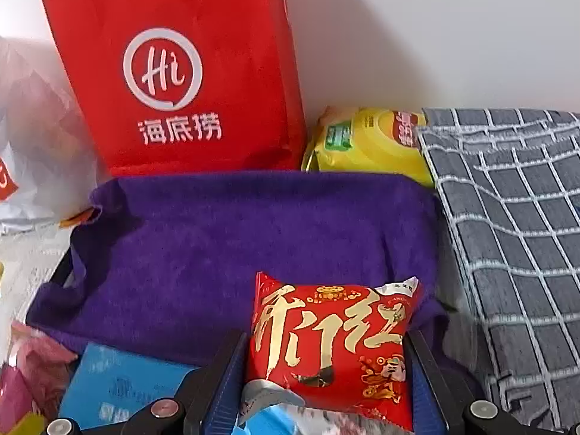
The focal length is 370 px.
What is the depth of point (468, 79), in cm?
39.1
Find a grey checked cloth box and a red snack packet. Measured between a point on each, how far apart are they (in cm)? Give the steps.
Grey checked cloth box: at (533, 188), depth: about 31.7 cm
Red snack packet: at (324, 344), depth: about 9.8 cm
Difference across the image: about 22.1 cm
Depth difference = 31.7 - 9.8 = 21.9 cm
Straight-line distance = sqrt(difference across the image^2 + depth difference^2) = sqrt(22.1^2 + 21.9^2) = 31.1 cm
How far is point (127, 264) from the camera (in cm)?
32.6
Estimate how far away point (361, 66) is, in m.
0.391
